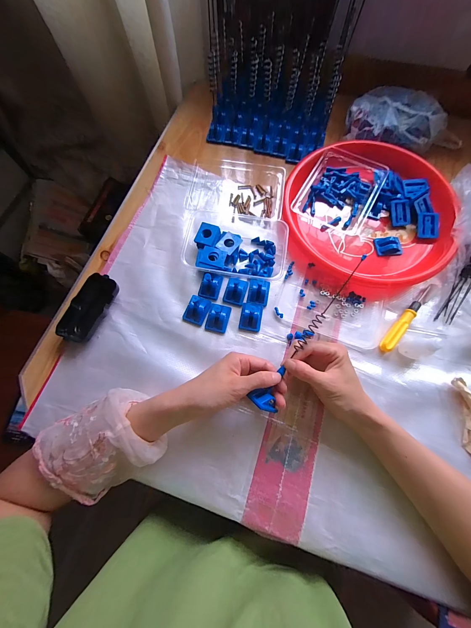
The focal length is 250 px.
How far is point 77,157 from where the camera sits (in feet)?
3.049

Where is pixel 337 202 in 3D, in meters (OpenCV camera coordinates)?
(0.191, -0.207, 0.457)

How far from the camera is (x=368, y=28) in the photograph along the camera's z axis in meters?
0.454

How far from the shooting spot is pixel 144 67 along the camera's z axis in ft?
1.855

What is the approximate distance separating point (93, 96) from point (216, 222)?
59.4 centimetres

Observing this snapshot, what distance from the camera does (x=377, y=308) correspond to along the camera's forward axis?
0.398 metres

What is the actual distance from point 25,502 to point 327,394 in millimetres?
363

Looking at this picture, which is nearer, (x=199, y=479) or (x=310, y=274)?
(x=199, y=479)

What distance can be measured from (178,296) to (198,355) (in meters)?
0.107

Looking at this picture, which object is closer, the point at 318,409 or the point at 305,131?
the point at 318,409

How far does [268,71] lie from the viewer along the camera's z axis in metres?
0.445

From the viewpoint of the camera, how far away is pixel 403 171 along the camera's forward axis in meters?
0.462

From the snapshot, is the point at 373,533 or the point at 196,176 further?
the point at 196,176

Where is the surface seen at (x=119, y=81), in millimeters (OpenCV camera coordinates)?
(-323, -646, 683)

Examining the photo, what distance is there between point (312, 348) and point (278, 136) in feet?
1.451

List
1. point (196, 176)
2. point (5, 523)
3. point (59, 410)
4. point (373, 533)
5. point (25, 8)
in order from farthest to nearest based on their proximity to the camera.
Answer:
1. point (25, 8)
2. point (196, 176)
3. point (59, 410)
4. point (373, 533)
5. point (5, 523)

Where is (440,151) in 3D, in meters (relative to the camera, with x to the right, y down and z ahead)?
(0.429, -0.339, 0.514)

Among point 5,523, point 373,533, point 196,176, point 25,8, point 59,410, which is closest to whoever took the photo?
point 5,523

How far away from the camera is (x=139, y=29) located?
50.7 centimetres

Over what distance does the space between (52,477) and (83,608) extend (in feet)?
0.382

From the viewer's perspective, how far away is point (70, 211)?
3.218 feet

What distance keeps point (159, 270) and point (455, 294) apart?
48.9cm

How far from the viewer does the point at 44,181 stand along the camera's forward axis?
0.920 m
